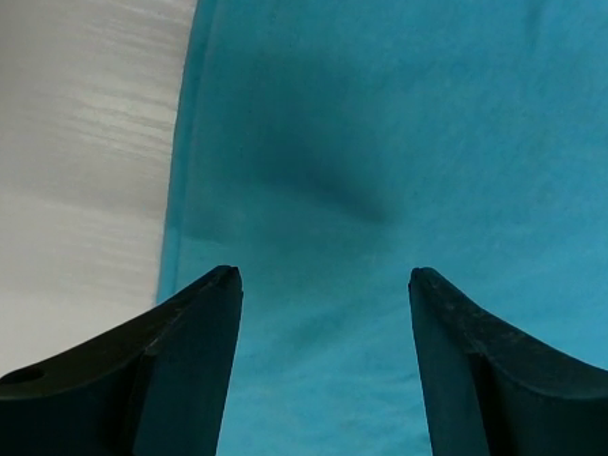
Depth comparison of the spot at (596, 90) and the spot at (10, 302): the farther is the spot at (10, 302).
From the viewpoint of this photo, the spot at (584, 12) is 12.8 cm away.
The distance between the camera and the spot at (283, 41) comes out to 13.4 cm.
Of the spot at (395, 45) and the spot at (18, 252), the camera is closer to the spot at (395, 45).
